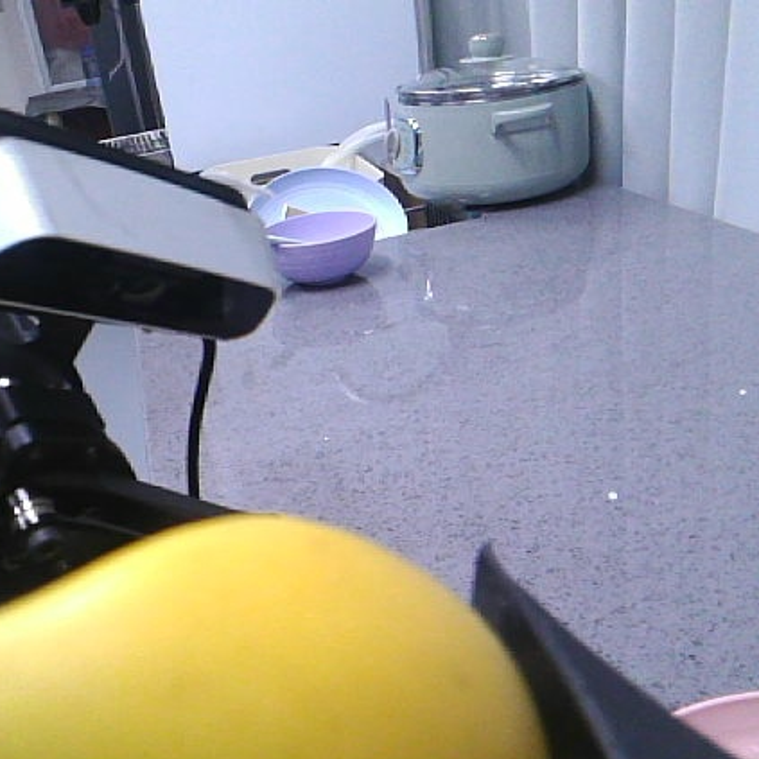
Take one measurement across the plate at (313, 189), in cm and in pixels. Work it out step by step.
Physical span: about 17.9 cm
Edge pixels: (271, 192), (403, 209)
Span in the image = sqrt((403 - 271)^2 + (209 - 192)^2) = 133 px
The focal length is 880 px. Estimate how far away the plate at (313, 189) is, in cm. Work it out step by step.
Depth = focal length * physical span / span in the image = 880 * 17.9 / 133 = 118.4 cm
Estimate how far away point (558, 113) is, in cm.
104.8
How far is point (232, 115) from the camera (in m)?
1.461
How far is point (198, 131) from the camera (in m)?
1.463
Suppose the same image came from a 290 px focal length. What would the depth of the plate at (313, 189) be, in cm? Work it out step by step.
Depth = focal length * physical span / span in the image = 290 * 17.9 / 133 = 39.0 cm
